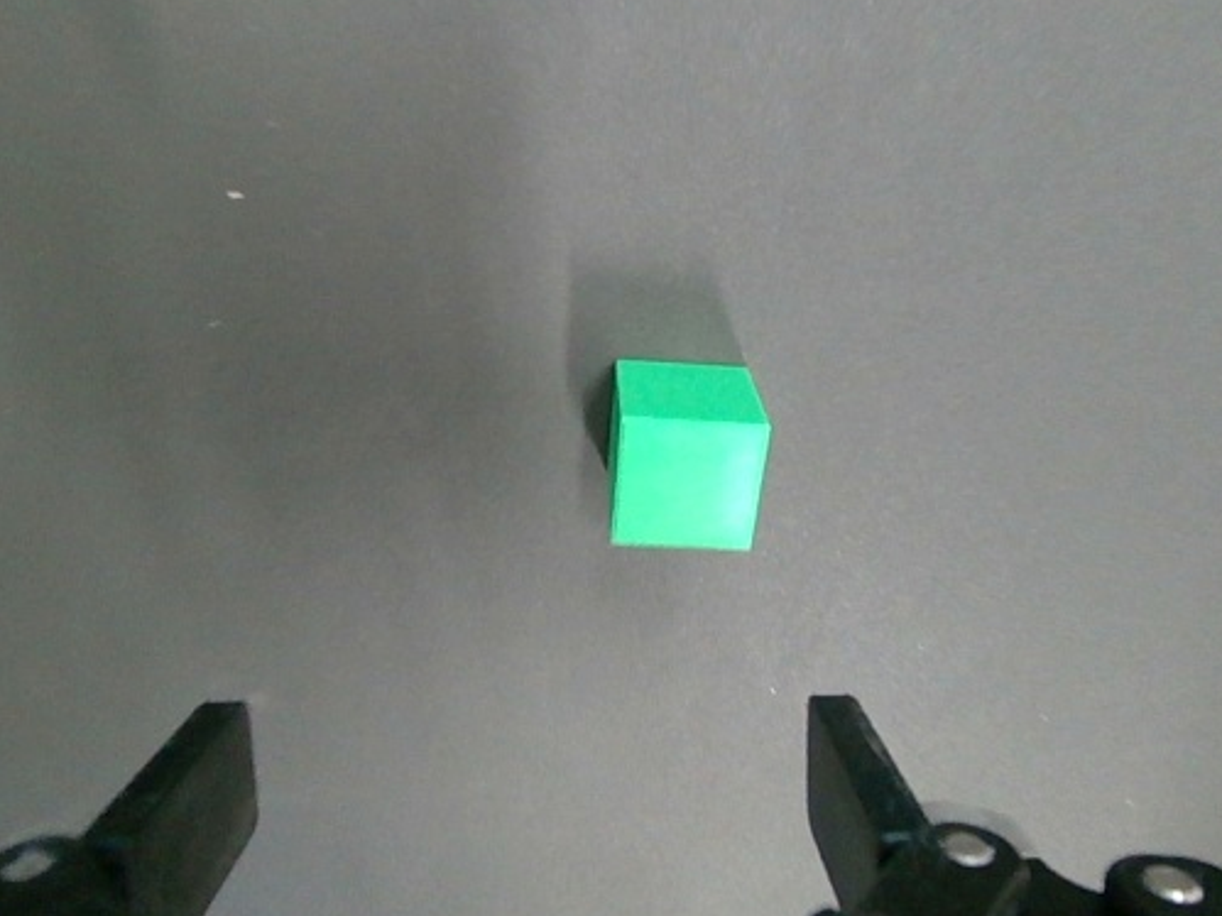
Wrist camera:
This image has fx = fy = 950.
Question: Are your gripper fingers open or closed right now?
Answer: Your gripper fingers are open, with a wide gap between them.

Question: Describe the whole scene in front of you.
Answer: A single green cube rests on a plain dark grey surface, casting a soft shadow behind it. A few tiny pale specks are scattered on the surface. Your two black gripper fingers are visible at the bottom left and bottom right.

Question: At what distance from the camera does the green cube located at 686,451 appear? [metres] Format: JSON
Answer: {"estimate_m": 0.219}

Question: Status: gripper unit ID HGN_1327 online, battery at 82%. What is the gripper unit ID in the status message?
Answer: HGN_1327

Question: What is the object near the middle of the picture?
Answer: A green cube

